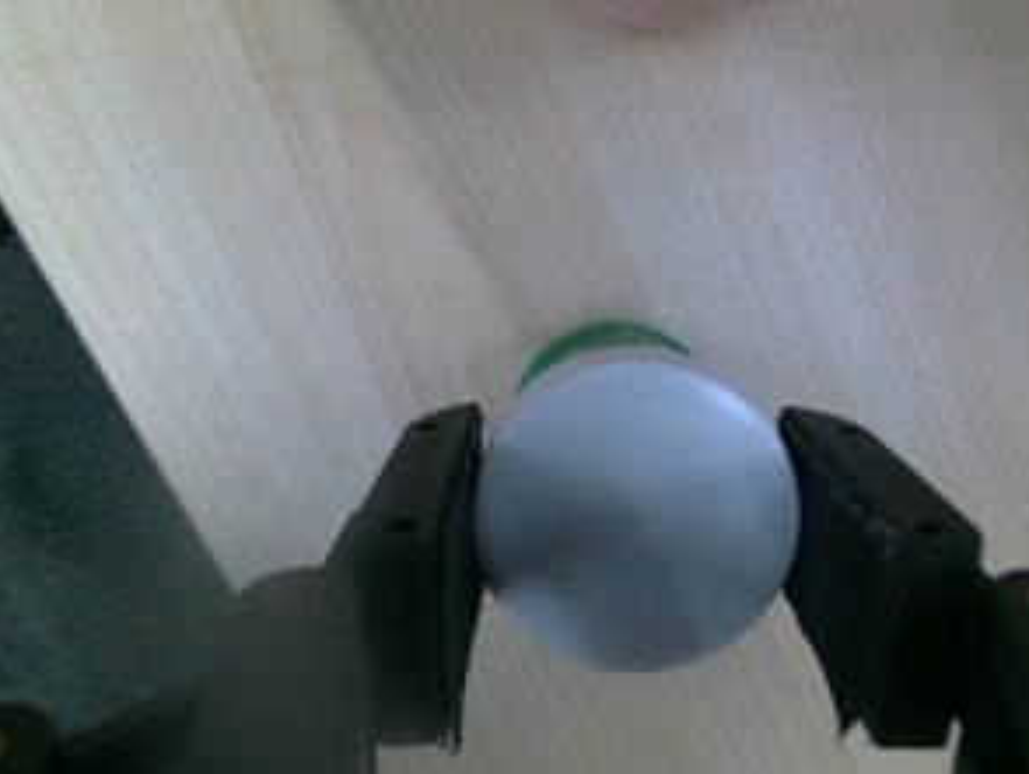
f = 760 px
Check whether the small bottle seen at (x=638, y=499) measures more than 0.8 in from side to side. Yes
How far is the small bottle seen at (x=638, y=499) from me, looking through this camera? Give it in inches. Round it. Approx. 3 in
